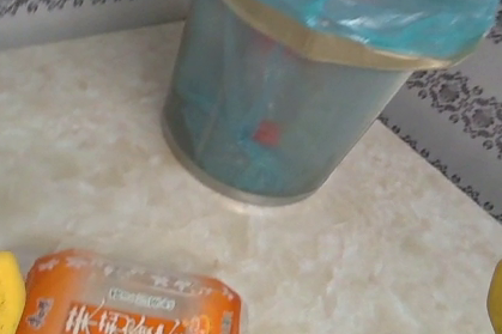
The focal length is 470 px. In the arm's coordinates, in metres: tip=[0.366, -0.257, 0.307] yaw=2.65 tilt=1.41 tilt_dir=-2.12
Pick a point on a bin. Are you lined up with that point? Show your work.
Bin: pixel (285, 93)
Where the gripper would land if it went straight down: below the image
Gap right in the image ≈ 0.075 m
Gap up in the image ≈ 0.282 m
Image right, in the arm's axes = (cos(yaw), sin(yaw)) = (cos(2.65), sin(2.65)) = (-0.882, 0.472)
Image up, in the arm's axes = (-sin(yaw), cos(yaw)) = (-0.472, -0.882)
Move = gap right × image right + gap up × image up = 0.075 × (-0.882, 0.472) + 0.282 × (-0.472, -0.882) = (-0.199, -0.213) m
New position = tip + move = (0.366, -0.257) + (-0.199, -0.213) = (0.167, -0.470) m
Length of the move = √((-0.199)² + (-0.213)²) = 0.291 m
Lined up (within 0.02 m)? 0.291 ≥ 0.02, so no
